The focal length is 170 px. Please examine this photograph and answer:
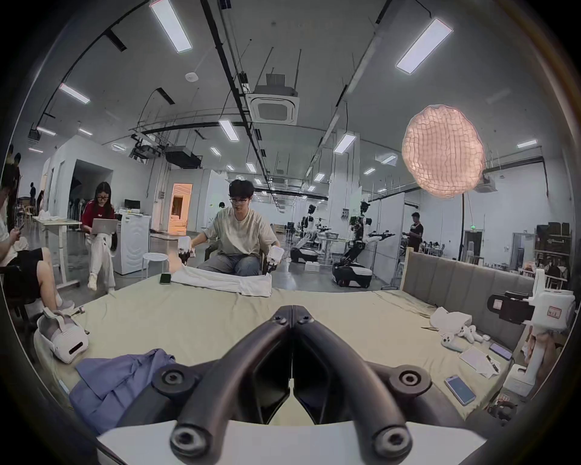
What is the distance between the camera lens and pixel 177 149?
5130 millimetres

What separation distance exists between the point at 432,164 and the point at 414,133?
0.34 metres

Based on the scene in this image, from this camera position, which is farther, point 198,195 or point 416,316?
point 198,195

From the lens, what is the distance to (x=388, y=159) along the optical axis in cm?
674.1

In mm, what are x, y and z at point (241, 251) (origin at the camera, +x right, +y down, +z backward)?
(-445, 165, -1482)

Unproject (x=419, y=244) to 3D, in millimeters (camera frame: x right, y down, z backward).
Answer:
(3257, 285, -3556)

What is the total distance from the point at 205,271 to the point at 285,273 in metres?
2.35

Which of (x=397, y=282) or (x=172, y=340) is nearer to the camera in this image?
(x=172, y=340)

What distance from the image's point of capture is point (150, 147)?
4917mm

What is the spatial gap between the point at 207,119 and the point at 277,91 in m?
4.25

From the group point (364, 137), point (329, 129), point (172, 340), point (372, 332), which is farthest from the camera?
point (364, 137)

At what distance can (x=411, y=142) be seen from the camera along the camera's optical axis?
122.7 centimetres

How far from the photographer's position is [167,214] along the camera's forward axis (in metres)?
6.13

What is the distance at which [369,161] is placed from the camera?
709.3 cm

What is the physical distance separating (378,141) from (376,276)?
585.6 cm

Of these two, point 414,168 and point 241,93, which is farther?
point 241,93

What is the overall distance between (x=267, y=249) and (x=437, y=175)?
1715mm

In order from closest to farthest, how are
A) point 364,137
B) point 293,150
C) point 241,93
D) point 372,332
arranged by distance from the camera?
point 372,332, point 241,93, point 364,137, point 293,150

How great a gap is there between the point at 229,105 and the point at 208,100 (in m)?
0.84

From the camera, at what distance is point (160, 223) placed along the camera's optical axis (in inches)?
237.44

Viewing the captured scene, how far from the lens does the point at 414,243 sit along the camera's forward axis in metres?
3.62

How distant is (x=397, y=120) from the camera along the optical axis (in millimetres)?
4261

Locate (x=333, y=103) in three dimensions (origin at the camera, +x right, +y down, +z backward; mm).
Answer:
(1383, -4190, -4430)
